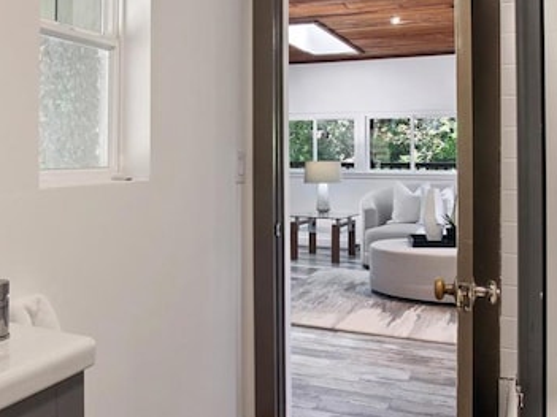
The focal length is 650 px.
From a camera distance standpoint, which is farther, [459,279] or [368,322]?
[368,322]

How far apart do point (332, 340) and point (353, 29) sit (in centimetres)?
330

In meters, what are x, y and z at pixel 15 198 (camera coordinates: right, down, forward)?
(-0.62, -0.02, 1.54)

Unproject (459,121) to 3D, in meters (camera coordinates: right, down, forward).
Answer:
(0.42, -0.20, 1.51)

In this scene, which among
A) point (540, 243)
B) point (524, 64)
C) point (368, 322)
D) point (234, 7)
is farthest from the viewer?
point (368, 322)

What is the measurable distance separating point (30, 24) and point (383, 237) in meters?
5.80

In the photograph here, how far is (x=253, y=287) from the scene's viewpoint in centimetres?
270

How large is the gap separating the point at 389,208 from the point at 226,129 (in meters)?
5.78

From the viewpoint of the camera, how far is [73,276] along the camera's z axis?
67.9 inches

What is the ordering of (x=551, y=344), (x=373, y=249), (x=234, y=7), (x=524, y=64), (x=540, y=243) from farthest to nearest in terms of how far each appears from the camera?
(x=373, y=249) → (x=234, y=7) → (x=551, y=344) → (x=524, y=64) → (x=540, y=243)

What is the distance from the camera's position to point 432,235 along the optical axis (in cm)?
599

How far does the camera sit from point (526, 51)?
174cm

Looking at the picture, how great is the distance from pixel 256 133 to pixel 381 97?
6.37 meters

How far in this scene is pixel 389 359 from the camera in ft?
13.1

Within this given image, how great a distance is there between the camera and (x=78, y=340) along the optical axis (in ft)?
4.01

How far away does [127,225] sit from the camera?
1.95m

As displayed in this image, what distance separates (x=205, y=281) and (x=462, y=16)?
134cm

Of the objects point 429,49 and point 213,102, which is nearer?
point 213,102

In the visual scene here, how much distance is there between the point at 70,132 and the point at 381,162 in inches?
287

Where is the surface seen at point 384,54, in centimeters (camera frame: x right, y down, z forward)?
(135, -194, 835)

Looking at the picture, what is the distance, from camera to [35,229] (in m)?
1.60

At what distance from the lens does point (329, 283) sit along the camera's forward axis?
21.4 feet

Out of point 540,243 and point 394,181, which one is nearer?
point 540,243
